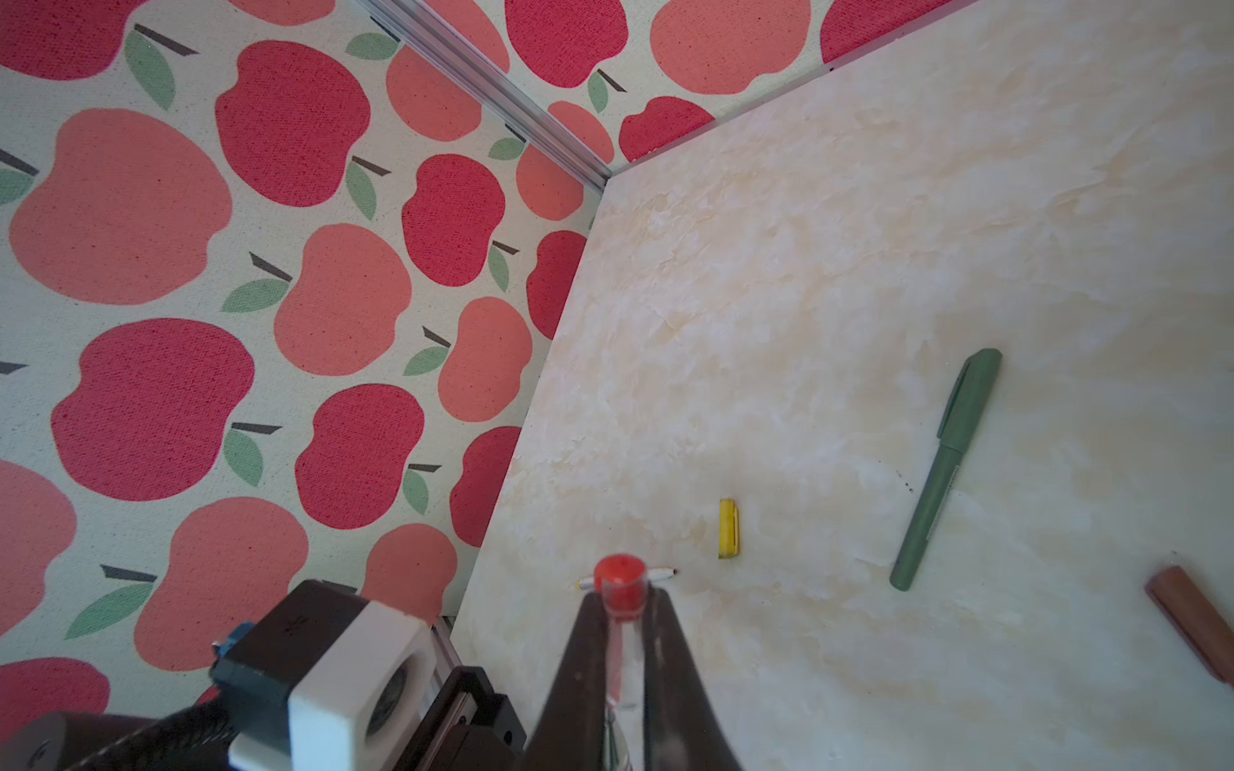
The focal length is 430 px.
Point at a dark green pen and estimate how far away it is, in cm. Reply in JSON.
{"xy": [970, 392], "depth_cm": 24.9}
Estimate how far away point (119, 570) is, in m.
0.457
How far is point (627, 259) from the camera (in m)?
0.598
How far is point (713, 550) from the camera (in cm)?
34.9
